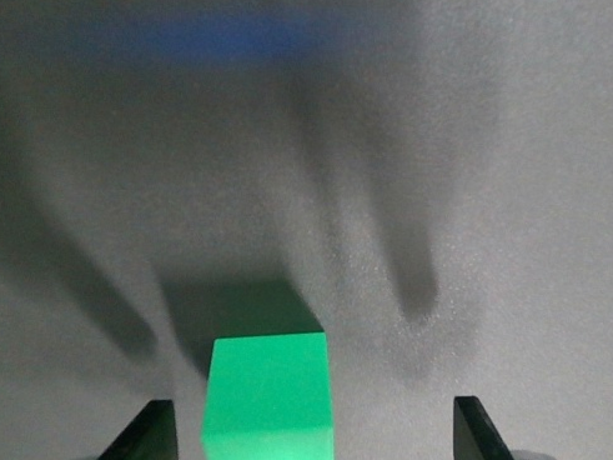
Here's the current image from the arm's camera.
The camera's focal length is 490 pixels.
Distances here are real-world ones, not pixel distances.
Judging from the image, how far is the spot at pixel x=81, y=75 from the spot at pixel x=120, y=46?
1 cm
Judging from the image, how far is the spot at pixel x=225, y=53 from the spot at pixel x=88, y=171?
4 cm
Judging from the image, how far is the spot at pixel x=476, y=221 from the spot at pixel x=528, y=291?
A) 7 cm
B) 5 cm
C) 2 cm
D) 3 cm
D
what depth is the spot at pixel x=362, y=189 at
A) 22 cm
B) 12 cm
B
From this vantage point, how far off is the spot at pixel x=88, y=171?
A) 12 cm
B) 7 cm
A
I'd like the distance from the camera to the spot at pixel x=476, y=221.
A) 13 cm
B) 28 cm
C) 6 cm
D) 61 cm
A
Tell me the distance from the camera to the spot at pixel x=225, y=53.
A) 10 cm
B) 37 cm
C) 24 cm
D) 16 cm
A
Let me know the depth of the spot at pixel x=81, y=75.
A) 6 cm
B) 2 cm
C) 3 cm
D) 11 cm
D
